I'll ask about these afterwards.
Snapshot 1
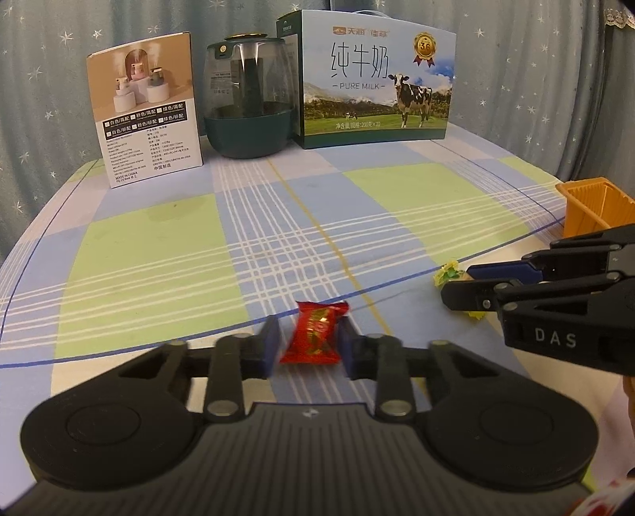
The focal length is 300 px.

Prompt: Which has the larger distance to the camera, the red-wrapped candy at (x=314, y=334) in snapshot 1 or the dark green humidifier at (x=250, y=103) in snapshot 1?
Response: the dark green humidifier

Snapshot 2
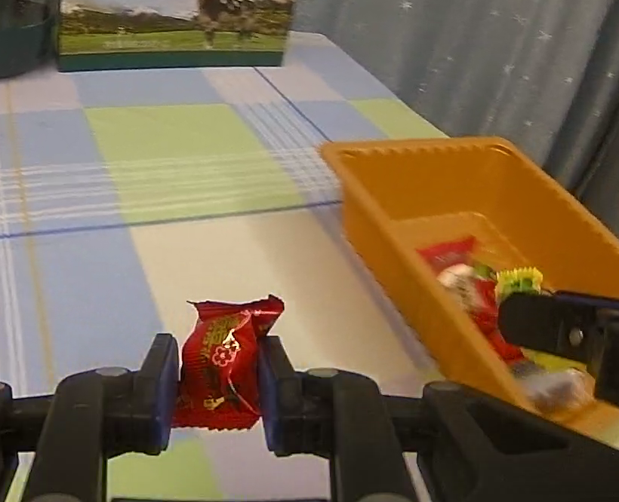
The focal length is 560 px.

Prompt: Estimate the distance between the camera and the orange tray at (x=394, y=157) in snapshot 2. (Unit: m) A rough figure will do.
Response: 0.44 m

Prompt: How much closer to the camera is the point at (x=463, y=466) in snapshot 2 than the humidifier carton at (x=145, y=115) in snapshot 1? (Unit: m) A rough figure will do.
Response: 0.22 m

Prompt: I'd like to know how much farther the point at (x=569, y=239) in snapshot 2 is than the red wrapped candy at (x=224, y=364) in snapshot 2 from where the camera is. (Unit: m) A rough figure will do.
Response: 0.31 m

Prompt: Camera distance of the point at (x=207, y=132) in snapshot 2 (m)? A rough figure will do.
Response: 0.51 m

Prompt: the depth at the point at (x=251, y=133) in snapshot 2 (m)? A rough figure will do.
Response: 0.53 m

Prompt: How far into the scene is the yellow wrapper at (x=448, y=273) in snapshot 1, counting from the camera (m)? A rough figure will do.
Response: 0.18 m

